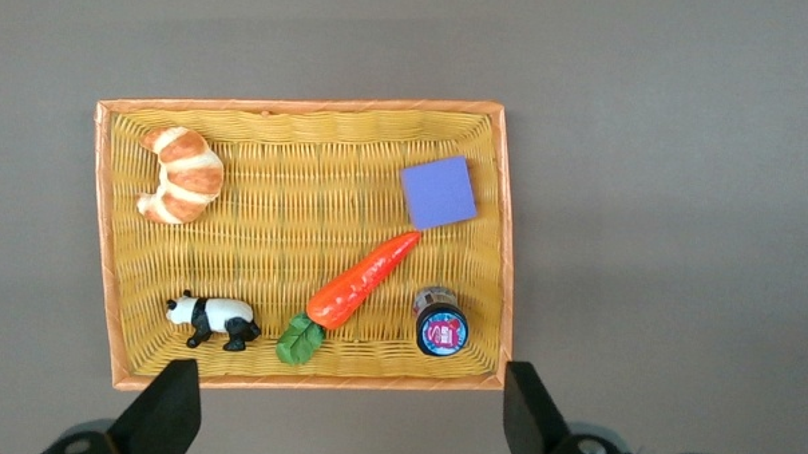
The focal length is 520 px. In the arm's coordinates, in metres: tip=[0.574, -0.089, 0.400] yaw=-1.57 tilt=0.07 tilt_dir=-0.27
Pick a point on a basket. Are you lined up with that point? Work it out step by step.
Basket: at (309, 200)
Going straight down, the gripper lands at: (368, 247)
Gap right in the image ≈ -0.062 m
Gap up in the image ≈ 0.052 m
Image right, in the arm's axes = (cos(yaw), sin(yaw)) = (cos(-1.57), sin(-1.57)) = (0.001, -1.000)
Image up, in the arm's axes = (-sin(yaw), cos(yaw)) = (1.000, 0.001)
Move = gap right × image right + gap up × image up = -0.062 × (0.001, -1.000) + 0.052 × (1.000, 0.001) = (0.052, 0.062) m
New position = tip + move = (0.574, -0.089) + (0.052, 0.062) = (0.626, -0.027) m
Distance to move = √(0.052² + 0.062²) = 0.081 m
Lined up (within 0.02 m)? 0.081 ≥ 0.02, so no
